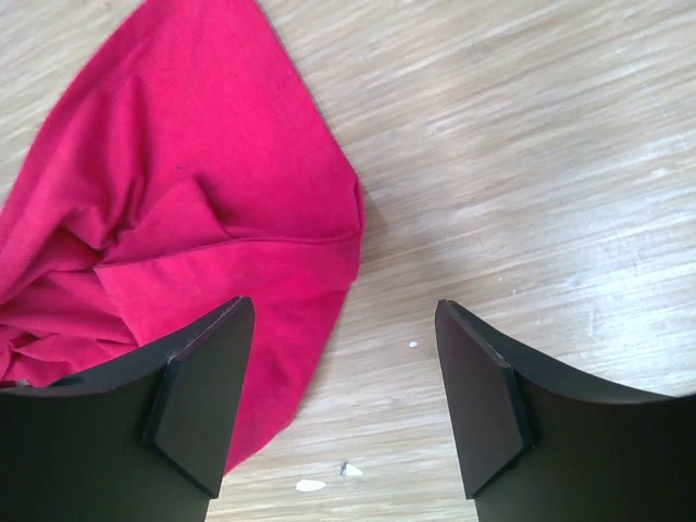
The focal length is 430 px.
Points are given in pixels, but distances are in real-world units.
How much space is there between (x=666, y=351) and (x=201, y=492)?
0.197m

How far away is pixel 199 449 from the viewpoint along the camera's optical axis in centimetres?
9.9

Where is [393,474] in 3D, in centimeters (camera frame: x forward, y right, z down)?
(22.8, 2.3, 11.6)

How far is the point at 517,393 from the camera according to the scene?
79 mm

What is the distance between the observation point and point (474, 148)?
8.16 inches

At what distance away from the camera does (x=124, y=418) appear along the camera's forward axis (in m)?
0.066

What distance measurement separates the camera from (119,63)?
25.4 centimetres

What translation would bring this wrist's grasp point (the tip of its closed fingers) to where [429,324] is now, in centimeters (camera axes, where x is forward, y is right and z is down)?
(6.9, 4.3, 1.5)

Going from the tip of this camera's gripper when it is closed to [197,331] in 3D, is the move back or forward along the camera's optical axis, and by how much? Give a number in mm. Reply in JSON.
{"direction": "back", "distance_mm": 41}

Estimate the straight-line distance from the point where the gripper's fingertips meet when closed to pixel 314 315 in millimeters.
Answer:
80

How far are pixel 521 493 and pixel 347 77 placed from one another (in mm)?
205

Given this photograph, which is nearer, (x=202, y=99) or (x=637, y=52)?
(x=637, y=52)

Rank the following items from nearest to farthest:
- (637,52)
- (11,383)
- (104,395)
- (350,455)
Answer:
(104,395) → (637,52) → (350,455) → (11,383)

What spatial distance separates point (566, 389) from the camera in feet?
0.238

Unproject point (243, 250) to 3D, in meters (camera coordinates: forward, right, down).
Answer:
(0.215, -0.054, -0.005)

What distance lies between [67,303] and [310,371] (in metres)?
0.156

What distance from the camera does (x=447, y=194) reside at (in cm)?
21.2

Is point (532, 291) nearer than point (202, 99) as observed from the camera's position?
Yes

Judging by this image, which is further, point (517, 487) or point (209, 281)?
point (209, 281)

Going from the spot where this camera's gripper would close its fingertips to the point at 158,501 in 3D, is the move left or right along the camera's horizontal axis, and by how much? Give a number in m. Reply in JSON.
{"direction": "left", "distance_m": 0.034}

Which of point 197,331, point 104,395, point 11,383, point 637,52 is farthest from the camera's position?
point 11,383

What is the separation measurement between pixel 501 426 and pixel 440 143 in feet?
0.516

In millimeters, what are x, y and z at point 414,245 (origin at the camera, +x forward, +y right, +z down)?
(219, 33, -8)

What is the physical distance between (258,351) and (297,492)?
8.9 cm

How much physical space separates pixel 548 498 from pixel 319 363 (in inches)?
6.92

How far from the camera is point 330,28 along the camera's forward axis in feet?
0.744

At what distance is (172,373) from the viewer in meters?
0.084
